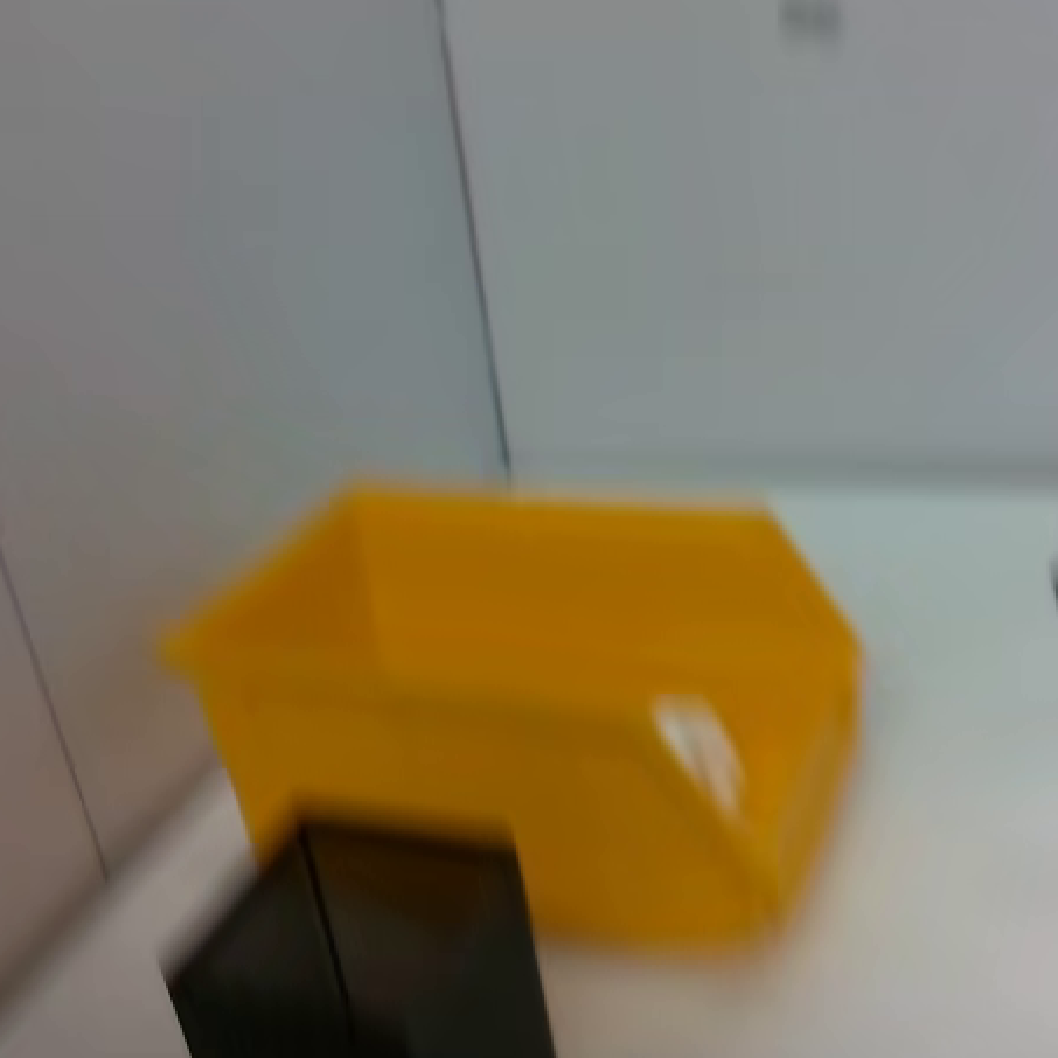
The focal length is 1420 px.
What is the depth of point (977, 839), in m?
0.555
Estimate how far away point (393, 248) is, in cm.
74.8
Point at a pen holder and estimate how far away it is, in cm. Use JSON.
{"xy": [370, 944], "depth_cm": 41.5}
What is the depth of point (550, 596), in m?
0.578
